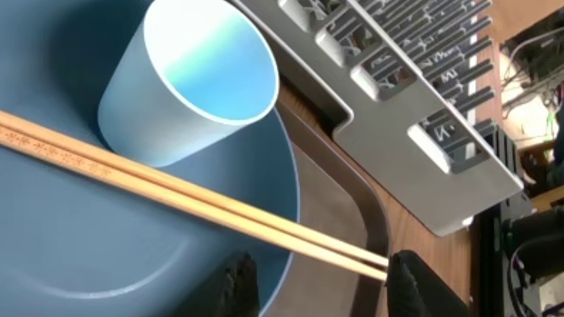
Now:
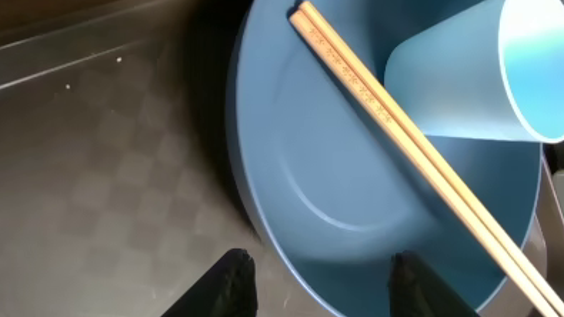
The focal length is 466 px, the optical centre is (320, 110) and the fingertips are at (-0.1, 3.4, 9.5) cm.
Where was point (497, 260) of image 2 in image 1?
[276, 242]
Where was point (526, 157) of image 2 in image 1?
[270, 138]
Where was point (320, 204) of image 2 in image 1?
[78, 286]
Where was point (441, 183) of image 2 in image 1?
[191, 203]
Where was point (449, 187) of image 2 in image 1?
[200, 203]
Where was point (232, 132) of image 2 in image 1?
out of view
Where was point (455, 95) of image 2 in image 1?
[154, 122]
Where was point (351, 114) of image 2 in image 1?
[76, 182]
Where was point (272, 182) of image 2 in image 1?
out of view
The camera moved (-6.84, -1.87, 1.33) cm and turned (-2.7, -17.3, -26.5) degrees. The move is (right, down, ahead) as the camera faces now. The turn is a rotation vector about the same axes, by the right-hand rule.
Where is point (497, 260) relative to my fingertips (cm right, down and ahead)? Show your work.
In image 1: (276, 242)
Lens distortion: small
Without the rotation = (276, 242) rotated by (2.7, 17.3, 26.5) degrees = (363, 218)
Shift in x = 363 − 497 = -134 px
Pixels from centre = 363 − 320 = 43 px
Depth = (focal length × move right − pixels from centre × move ahead) ÷ shift = (466 × (-6.84) − 43 × 1.33) ÷ (-134) = (-3187.44 − 57.19) ÷ (-134) = -3244.63 ÷ (-134) = 24.2 cm
Right of the camera = (x − centre x) × depth ÷ focal length = (497 − 320) × 24.2 ÷ 466 = 9.2 cm
Down from the camera = (y − centre y) × depth ÷ focal length = (260 − 110) × 24.2 ÷ 466 = 7.8 cm
From the fingertips = (right, down, depth) − fingertips = (9.2, 7.8, 24.2) − (-0.1, 3.4, 9.5) = (9.3, 4.4, 14.7) cm
Would closing now pinch that exact spot? no
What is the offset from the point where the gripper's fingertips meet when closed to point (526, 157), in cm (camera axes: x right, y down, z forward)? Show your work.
In image 1: (270, 138)
Lens distortion: small
Without the rotation = (270, 138) rotated by (2.7, 17.3, 26.5) degrees = (405, 124)
Shift in x = 405 − 526 = -121 px
Pixels from centre = 405 − 320 = 85 px
Depth = (focal length × move right − pixels from centre × move ahead) ÷ shift = (466 × (-6.84) − 85 × 1.33) ÷ (-121) = (-3187.44 − 113.05) ÷ (-121) = -3300.49 ÷ (-121) = 27.3 cm
Right of the camera = (x − centre x) × depth ÷ focal length = (526 − 320) × 27.3 ÷ 466 = 12.1 cm
Down from the camera = (y − centre y) × depth ÷ focal length = (157 − 110) × 27.3 ÷ 466 = 2.8 cm
From the fingertips = (right, down, depth) − fingertips = (12.1, 2.8, 27.3) − (-0.1, 3.4, 9.5) = (12.2, -0.6, 17.8) cm
Would closing now pinch that exact spot? no
